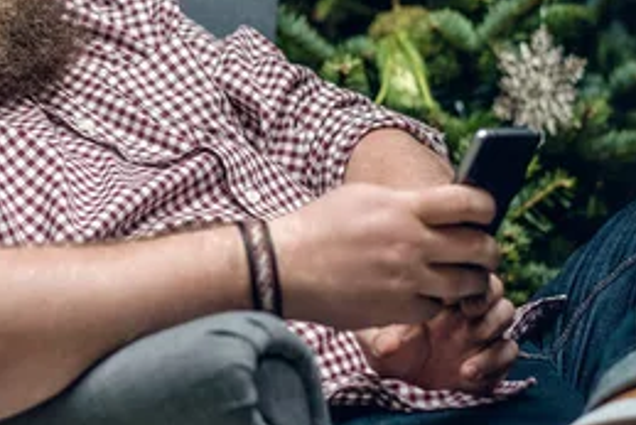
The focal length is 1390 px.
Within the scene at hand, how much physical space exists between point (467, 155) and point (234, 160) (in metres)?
0.42

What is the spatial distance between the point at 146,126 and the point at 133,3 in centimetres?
21

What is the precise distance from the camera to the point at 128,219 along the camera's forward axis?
4.35 feet

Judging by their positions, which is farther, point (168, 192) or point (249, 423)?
point (168, 192)

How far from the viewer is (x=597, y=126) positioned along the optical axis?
81.3 inches

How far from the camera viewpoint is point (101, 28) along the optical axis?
62.0 inches

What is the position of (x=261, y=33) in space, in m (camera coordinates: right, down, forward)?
(-0.08, -0.24, 1.85)

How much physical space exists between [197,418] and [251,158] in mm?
568

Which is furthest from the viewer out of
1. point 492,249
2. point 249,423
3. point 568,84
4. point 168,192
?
point 568,84

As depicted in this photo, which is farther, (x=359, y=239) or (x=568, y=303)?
(x=568, y=303)

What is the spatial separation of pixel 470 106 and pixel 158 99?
2.68 feet

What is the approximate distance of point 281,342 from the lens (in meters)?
0.97

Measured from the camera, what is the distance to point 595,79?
2198 millimetres

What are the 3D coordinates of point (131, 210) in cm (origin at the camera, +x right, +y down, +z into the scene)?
(-18, 0, 132)

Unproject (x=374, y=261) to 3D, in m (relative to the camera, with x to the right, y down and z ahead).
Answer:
(0.04, 0.04, 1.06)

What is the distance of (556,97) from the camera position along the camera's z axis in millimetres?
2034

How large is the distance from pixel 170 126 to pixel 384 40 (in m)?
0.67

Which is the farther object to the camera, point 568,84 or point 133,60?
point 568,84

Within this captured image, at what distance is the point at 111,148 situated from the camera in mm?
1438

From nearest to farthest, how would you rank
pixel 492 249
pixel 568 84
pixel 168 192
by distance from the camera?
pixel 492 249 → pixel 168 192 → pixel 568 84

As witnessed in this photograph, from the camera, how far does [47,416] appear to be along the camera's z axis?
99 cm

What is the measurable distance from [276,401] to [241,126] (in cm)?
64

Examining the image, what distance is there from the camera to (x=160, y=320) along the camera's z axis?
1.02 meters
